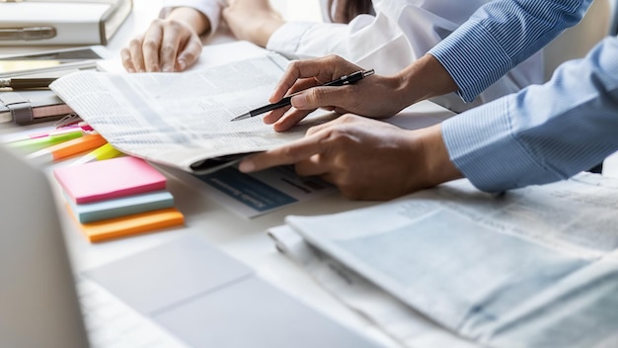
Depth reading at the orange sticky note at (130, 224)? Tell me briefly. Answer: Somewhere near 78.6 cm.
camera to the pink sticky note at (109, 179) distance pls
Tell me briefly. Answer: 82.6 cm or so.
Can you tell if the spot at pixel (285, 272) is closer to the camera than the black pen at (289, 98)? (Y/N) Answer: Y
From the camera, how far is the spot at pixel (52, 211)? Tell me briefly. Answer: Roughly 82.6 cm from the viewpoint.
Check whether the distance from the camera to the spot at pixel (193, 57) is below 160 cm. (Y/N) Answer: Y
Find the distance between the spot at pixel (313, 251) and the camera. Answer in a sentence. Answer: The depth is 74.3 cm.
